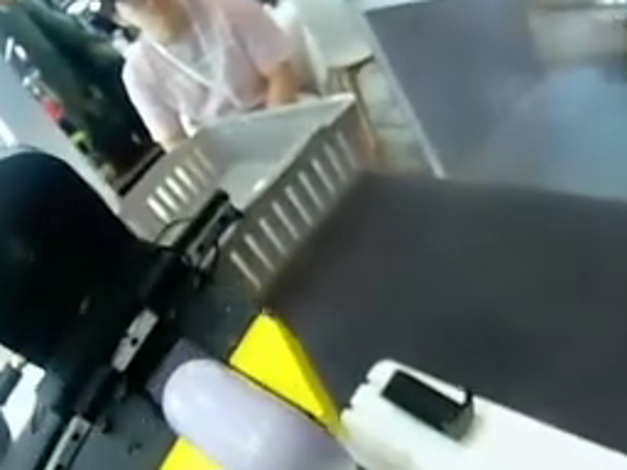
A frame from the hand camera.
Is the surface at x=571, y=419 at a shallower depth than the case at x=258, y=432? Write 1 for yes and 0 for no.
0
Tell me how far into the scene the surface at x=277, y=383 sits, measured from the camera. I need it in cm. A rough figure will do. Digits only.
14
Identify whichever of the surface at x=155, y=167 and the surface at x=589, y=50 lies farther from the camera.
surface at x=589, y=50
Depth to the surface at x=52, y=336, please. I need it in cm. A rough figure will do. Digits only.
19
